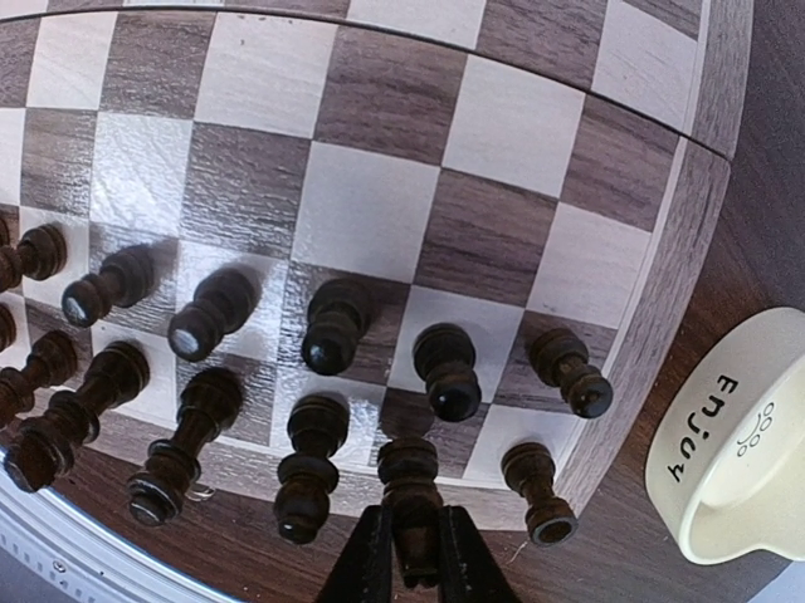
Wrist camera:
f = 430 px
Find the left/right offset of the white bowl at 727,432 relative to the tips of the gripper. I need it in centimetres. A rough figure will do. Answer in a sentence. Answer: To be in line with the white bowl at 727,432, the fingertips should slide 11 centimetres to the right.
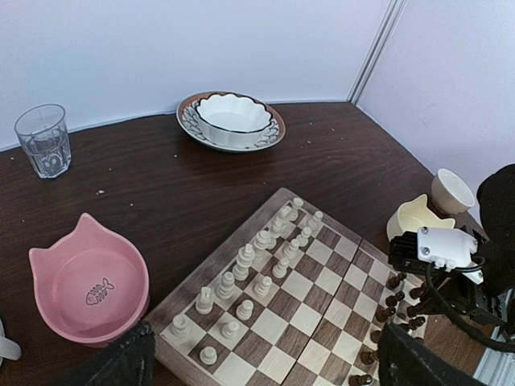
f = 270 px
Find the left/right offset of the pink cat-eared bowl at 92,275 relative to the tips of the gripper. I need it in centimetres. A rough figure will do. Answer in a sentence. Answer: To be in line with the pink cat-eared bowl at 92,275, the fingertips should slide 20 centimetres to the left.
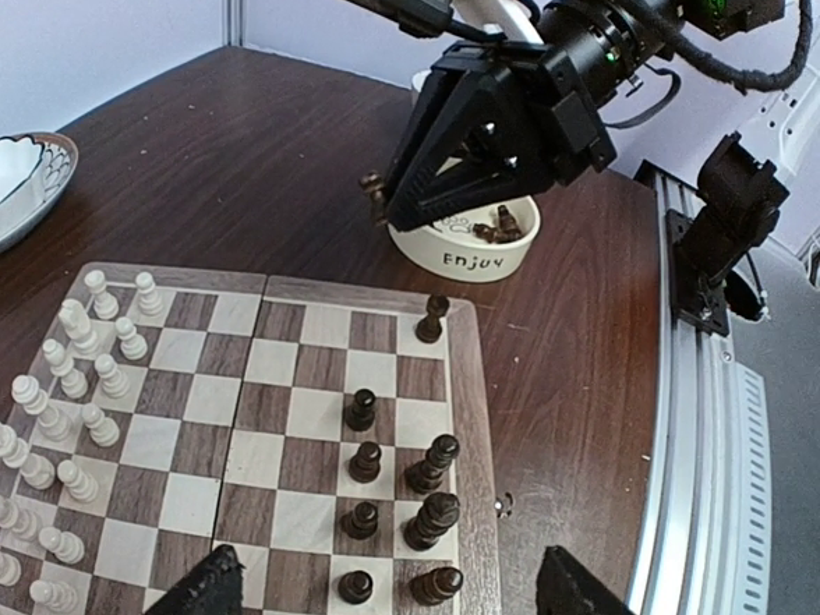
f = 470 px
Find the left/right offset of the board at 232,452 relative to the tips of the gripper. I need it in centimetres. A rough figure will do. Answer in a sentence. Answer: To be in line with the board at 232,452, the fingertips should slide 8 centimetres to the left.
